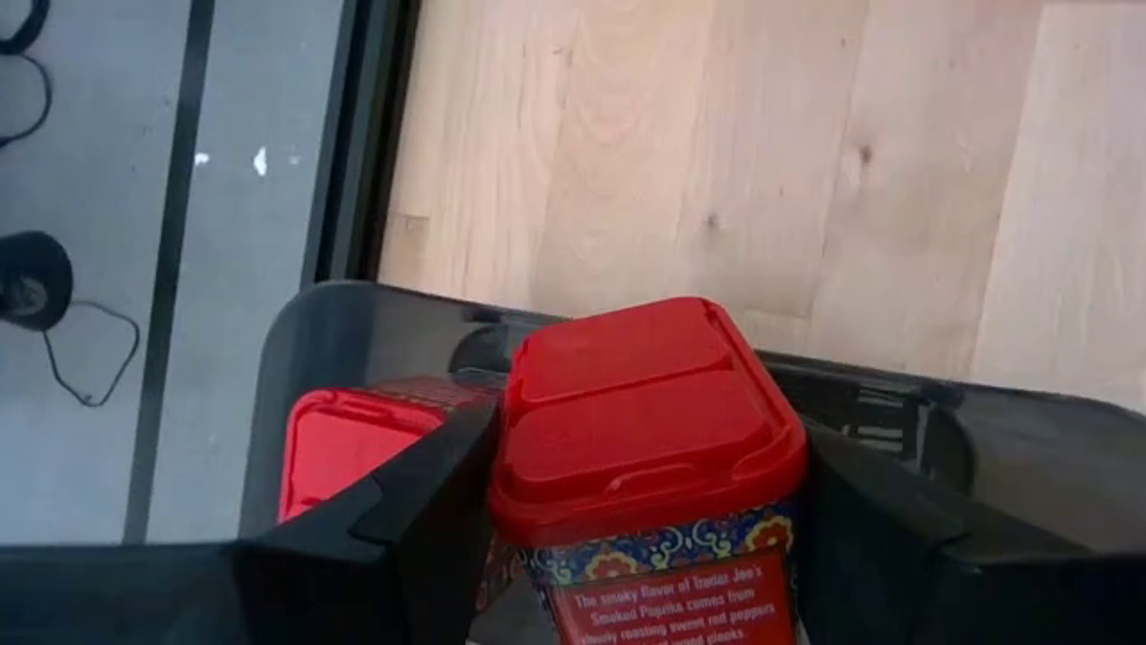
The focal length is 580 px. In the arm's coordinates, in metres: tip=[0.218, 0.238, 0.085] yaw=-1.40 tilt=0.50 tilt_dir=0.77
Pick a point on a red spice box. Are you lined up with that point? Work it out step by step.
Red spice box: at (640, 439)
Spot straight below the gripper: (631, 429)
Gap right in the image: about 0.006 m
Gap up in the image: about 0.002 m
Image right, in the arm's axes = (cos(yaw), sin(yaw)) = (cos(-1.40), sin(-1.40)) = (0.170, -0.985)
Image up, in the arm's axes = (-sin(yaw), cos(yaw)) = (0.985, 0.170)
Move = gap right * image right + gap up * image up = 0.006 * (0.170, -0.985) + 0.002 * (0.985, 0.170) = (0.003, -0.006) m
Target = tip + move = (0.218, 0.238) + (0.003, -0.006) = (0.221, 0.232) m
Length of the move = sqrt(0.003^2 + (-0.006)^2) = 0.007 m
Lined up (within 0.02 m)? 0.007 < 0.02, so yes
